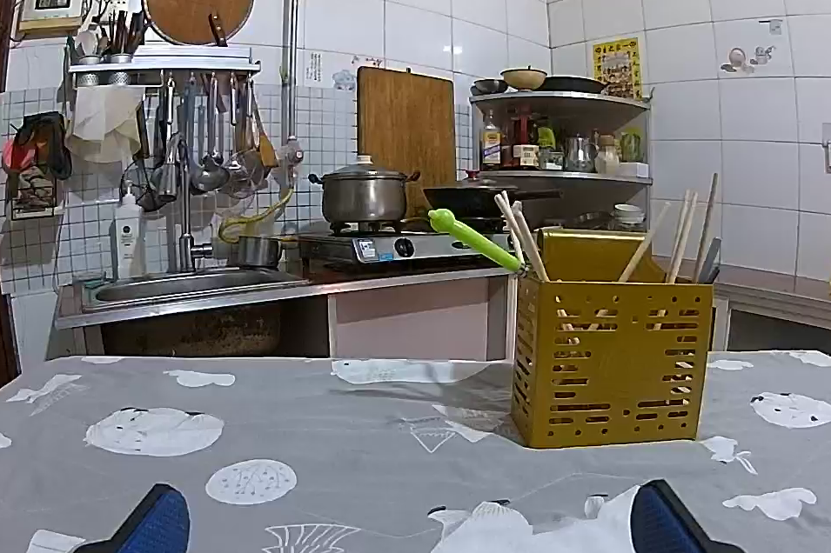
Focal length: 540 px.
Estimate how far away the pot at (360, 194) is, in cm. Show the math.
Physical size: about 16.7 cm
Edges: (363, 164), (365, 223)
Size in pixels = sqrt((365 - 363)^2 + (223 - 164)^2) = 59 px
Distance = focal length * physical size / size in pixels = 540 * 16.7 / 59 = 152.8 cm
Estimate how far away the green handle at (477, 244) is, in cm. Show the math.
Physical size: about 8.1 cm
Edges: (429, 211), (515, 271)
Size in pixels = sqrt((515 - 429)^2 + (271 - 211)^2) = 105 px
Distance = focal length * physical size / size in pixels = 540 * 8.1 / 105 = 41.7 cm
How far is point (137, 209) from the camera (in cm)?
138.2
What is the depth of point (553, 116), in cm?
206.5
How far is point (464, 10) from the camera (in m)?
1.97
